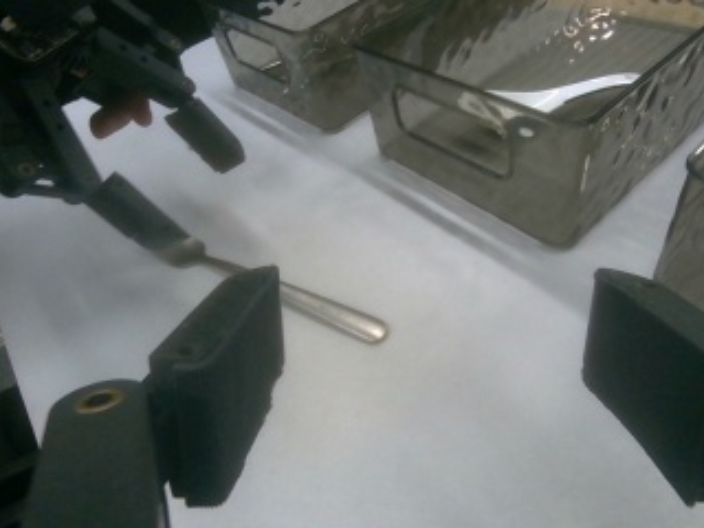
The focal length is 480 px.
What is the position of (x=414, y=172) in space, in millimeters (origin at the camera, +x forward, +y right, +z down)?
(302, 40, -58)

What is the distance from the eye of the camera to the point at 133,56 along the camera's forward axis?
0.780 ft

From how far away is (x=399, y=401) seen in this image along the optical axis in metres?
0.205

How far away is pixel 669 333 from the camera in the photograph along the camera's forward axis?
72 millimetres

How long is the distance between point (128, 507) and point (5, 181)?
0.632 ft

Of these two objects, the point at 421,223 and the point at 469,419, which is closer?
the point at 469,419

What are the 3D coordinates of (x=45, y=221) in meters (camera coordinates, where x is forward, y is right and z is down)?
(0.358, -0.218, -0.031)

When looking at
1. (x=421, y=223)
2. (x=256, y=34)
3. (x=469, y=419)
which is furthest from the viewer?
(x=256, y=34)

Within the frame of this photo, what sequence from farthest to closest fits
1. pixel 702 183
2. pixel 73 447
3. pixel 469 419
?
1. pixel 469 419
2. pixel 702 183
3. pixel 73 447

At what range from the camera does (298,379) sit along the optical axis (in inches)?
8.80

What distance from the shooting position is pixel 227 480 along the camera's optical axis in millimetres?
72

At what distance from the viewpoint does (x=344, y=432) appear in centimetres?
20.1

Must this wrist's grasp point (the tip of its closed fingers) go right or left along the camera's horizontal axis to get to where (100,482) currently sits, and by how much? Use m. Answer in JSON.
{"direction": "left", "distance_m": 0.045}

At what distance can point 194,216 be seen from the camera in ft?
1.067

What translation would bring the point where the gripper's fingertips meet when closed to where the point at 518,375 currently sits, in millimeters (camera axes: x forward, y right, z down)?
(88, 53, 41)

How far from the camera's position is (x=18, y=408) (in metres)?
0.331

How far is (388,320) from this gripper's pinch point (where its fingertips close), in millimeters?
125

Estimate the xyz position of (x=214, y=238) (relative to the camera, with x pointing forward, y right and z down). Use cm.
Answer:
(30.6, -8.5, -1.6)

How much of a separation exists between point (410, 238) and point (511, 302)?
70 mm

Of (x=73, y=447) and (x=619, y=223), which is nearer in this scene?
(x=73, y=447)

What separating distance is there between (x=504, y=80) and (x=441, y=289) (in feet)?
0.664

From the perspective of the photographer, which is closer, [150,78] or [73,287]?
[150,78]

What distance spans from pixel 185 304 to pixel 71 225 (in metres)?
0.137

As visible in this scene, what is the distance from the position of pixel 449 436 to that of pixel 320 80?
24.6 centimetres

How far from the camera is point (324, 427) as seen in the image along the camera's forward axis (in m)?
0.205

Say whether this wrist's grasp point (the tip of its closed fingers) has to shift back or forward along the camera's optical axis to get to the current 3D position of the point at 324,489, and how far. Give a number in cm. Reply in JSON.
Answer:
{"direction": "forward", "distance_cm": 7.6}

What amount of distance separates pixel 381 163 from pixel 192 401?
0.270 meters
